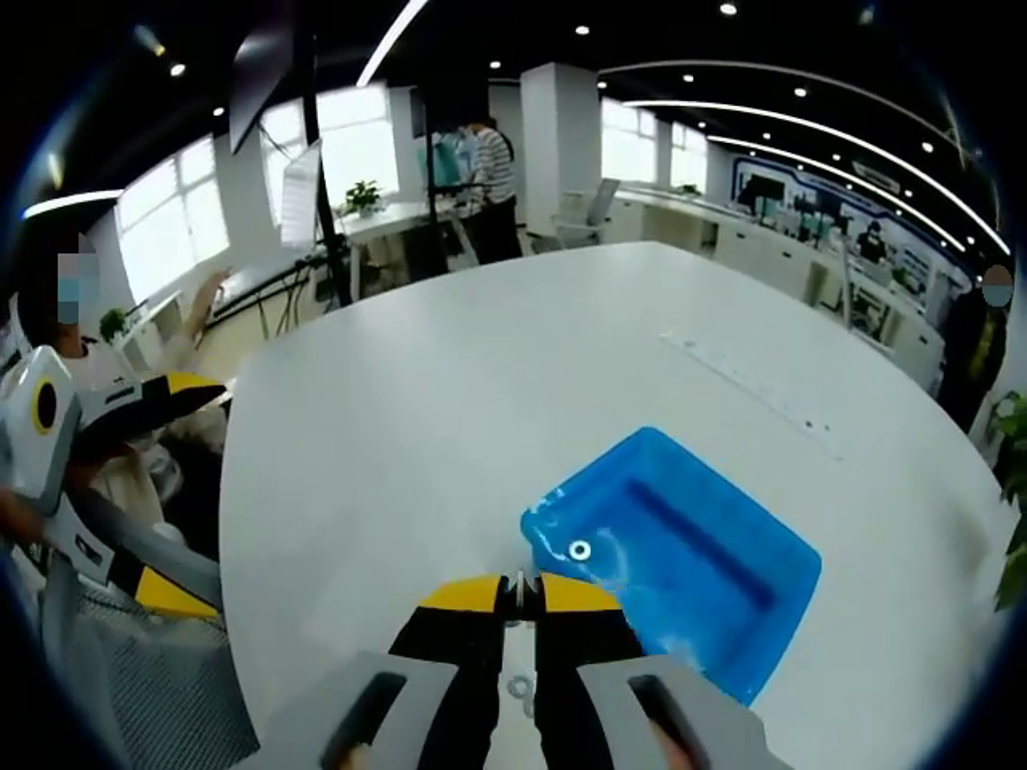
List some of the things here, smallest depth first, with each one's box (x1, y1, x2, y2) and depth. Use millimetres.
- blue plastic tray: [522, 427, 822, 706]; 194 mm
- metal washer: [568, 541, 591, 561]; 214 mm
- office chair: [552, 178, 621, 249]; 1968 mm
- green potted plant: [345, 181, 382, 217]; 2210 mm
- black monitor: [738, 173, 785, 207]; 3214 mm

